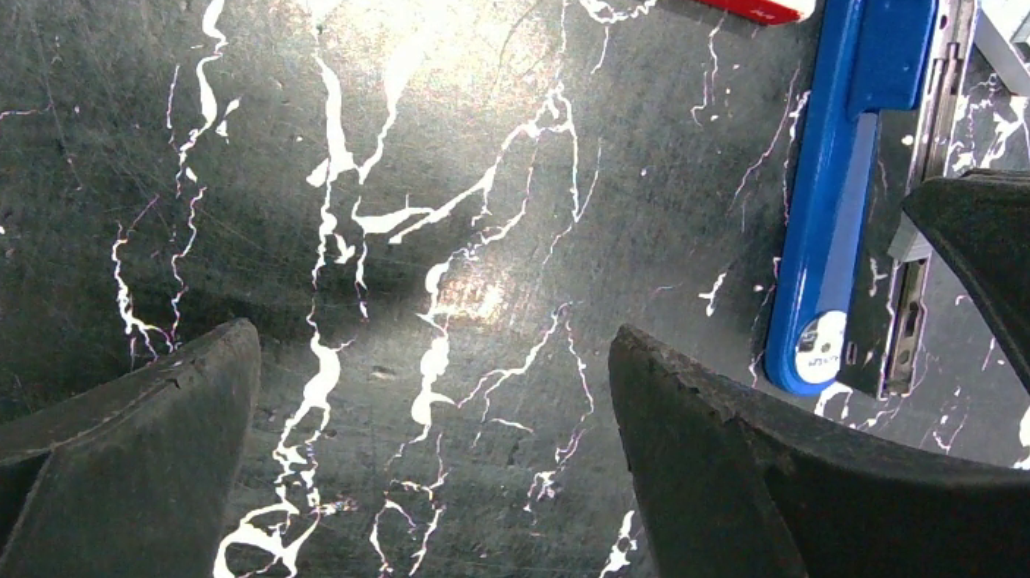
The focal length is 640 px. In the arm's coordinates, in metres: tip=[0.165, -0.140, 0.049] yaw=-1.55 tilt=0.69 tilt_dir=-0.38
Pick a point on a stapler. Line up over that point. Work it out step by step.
Stapler: at (898, 8)
Going straight down, the gripper lands at: (393, 293)
Error right in the image ≈ 0.150 m
Error up in the image ≈ 0.082 m
Image right, in the arm's axes = (cos(yaw), sin(yaw)) = (cos(-1.55), sin(-1.55)) = (0.021, -1.000)
Image up, in the arm's axes = (-sin(yaw), cos(yaw)) = (1.000, 0.021)
Move = error right × image right + error up × image up = 0.150 × (0.021, -1.000) + 0.082 × (1.000, 0.021) = (0.085, -0.148) m
Goal = tip + move = (0.165, -0.140) + (0.085, -0.148) = (0.250, -0.288) m
Distance to move = √(0.085² + (-0.148)²) = 0.171 m
Lined up to begin with (within 0.02 m)? 0.171 ≥ 0.02, so no
